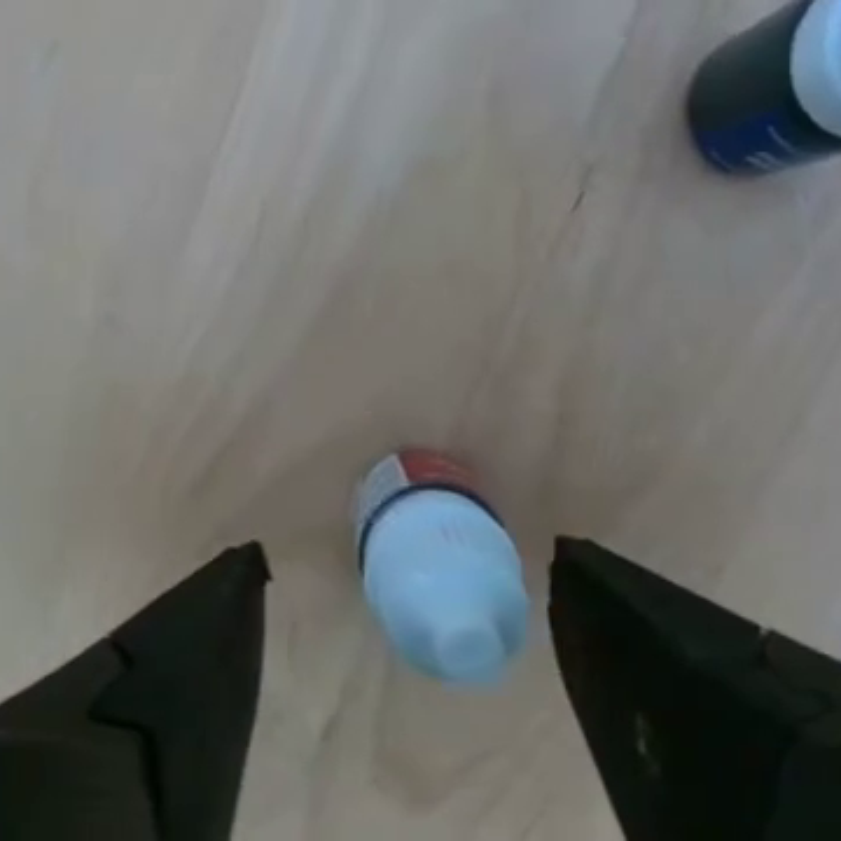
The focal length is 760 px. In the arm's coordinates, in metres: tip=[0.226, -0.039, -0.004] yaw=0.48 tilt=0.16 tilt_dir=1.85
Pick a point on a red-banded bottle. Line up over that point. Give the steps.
Red-banded bottle: at (440, 564)
Where the gripper would land: (401, 560)
Error right in the image ≈ 0.001 m
Error up in the image ≈ 0.009 m
Image right, in the arm's axes = (cos(yaw), sin(yaw)) = (cos(0.48), sin(0.48)) = (0.887, 0.462)
Image up, in the arm's axes = (-sin(yaw), cos(yaw)) = (-0.462, 0.887)
Move = error right · image right + error up · image up = 0.001 · (0.887, 0.462) + 0.009 · (-0.462, 0.887) = (-0.003, 0.008) m
Goal = tip + move = (0.226, -0.039) + (-0.003, 0.008) = (0.223, -0.031) m
Length of the move = √((-0.003)² + 0.008²) = 0.009 m
Lined up already (within 0.02 m)? 0.009 < 0.02, so yes
